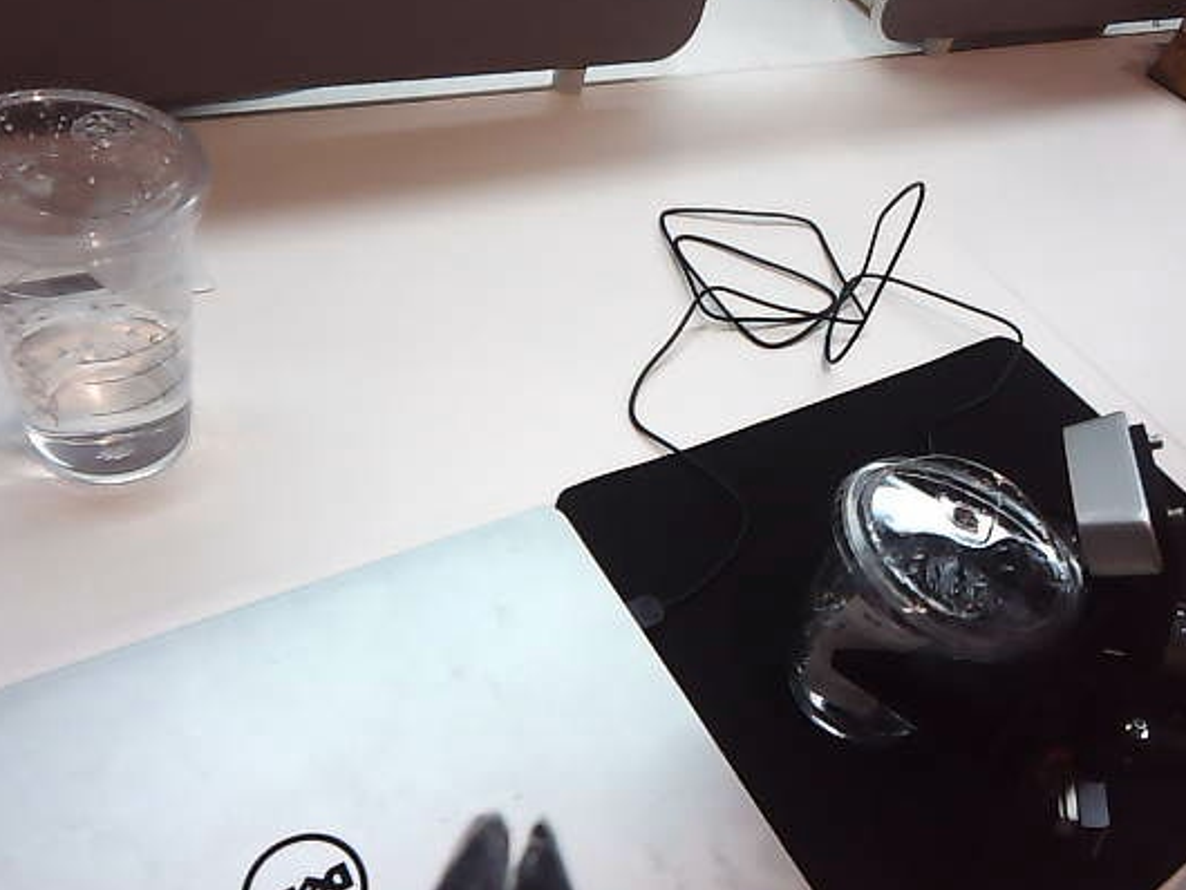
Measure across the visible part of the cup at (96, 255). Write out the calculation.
Physical span ≈ 15.7 cm
Endpoints: (22, 93), (185, 447)
Span in pixels = √((185 − 22)² + (447 − 93)²) = 390 px
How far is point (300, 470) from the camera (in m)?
0.477
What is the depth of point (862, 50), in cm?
93.3
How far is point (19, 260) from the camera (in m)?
0.344
